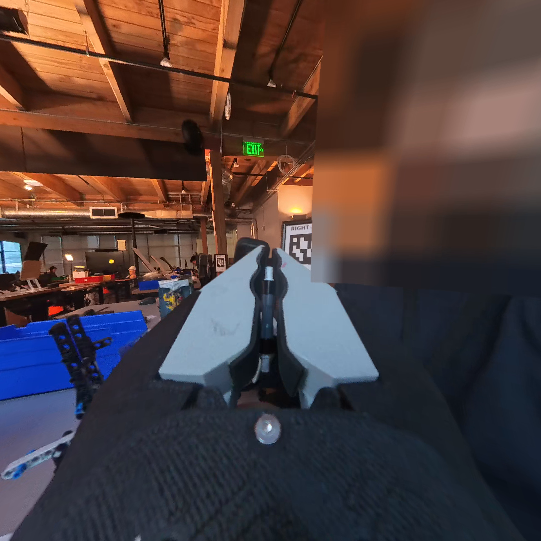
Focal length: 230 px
Relative to the camera, pixel (275, 2) sits at a depth of 2.2 meters.
The distance separating pixel (201, 119) and the black lego beam assembly at (79, 360) is roughly 4.5 meters.
The Euclidean distance from pixel (275, 2) to pixel (173, 157) measures 2.3 meters.
The direct distance between pixel (41, 168) and pixel (154, 289) works out to 2.5 meters.
